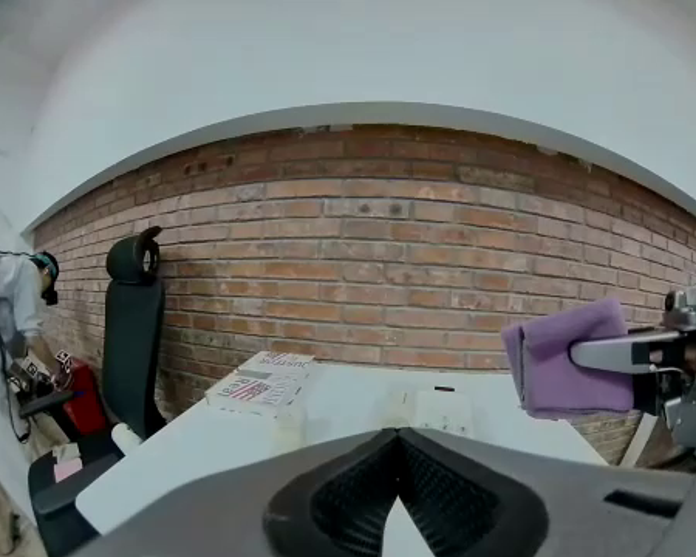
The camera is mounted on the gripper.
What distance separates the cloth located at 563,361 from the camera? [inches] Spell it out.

Six inches.

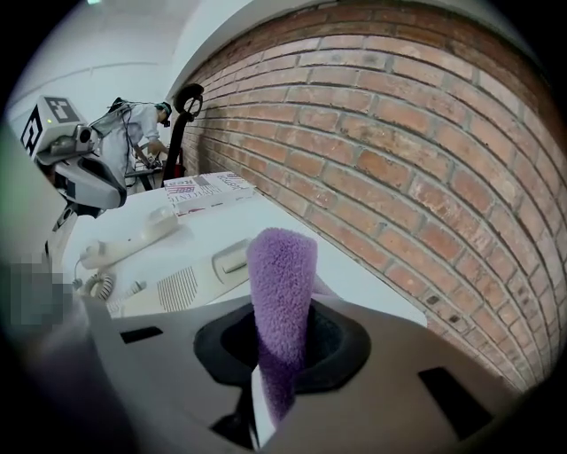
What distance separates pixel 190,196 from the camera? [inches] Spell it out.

Eleven inches.

